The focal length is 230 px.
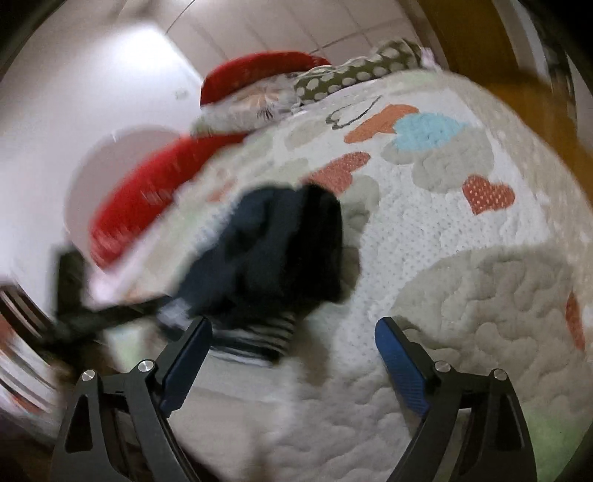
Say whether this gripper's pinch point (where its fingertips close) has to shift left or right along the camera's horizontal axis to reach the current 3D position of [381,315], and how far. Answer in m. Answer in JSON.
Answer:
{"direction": "right", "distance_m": 0.048}

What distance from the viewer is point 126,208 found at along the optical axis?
0.737 meters

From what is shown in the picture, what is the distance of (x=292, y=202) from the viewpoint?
14.0cm

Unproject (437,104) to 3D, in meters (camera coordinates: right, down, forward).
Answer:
(0.185, -0.193, 0.199)

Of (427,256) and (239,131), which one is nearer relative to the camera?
(427,256)

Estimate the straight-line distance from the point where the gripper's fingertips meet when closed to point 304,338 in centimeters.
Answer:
1.8

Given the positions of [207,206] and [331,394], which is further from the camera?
[207,206]

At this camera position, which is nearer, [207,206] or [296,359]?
[296,359]

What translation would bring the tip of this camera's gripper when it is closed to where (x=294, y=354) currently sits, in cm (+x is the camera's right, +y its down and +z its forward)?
(0.0, 2.4, 0.2)

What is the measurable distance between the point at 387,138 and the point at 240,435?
30.7 cm

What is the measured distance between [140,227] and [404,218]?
96.6 cm

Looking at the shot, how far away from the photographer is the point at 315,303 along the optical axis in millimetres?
149

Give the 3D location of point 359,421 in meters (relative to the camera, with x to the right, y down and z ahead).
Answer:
(0.032, 0.081, 0.085)

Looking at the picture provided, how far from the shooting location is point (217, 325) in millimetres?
129

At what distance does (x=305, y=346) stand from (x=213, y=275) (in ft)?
0.235

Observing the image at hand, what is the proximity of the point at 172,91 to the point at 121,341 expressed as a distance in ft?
7.662

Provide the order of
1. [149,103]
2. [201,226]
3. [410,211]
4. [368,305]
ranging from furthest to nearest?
[149,103], [201,226], [410,211], [368,305]

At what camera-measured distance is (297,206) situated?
0.445 ft

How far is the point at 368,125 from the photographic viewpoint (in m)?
0.266

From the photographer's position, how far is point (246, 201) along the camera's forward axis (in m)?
0.176

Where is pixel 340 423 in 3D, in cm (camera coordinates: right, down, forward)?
(2.4, 8.4, 8.9)

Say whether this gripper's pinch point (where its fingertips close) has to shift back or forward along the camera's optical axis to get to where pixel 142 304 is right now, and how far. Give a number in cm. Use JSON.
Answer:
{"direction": "forward", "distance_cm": 5.1}

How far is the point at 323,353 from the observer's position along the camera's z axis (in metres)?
0.121

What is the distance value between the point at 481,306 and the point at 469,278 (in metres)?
0.019

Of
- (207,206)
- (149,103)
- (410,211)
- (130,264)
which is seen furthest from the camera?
(149,103)

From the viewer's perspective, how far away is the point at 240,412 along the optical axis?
121 mm

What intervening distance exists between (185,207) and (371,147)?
1.774ft
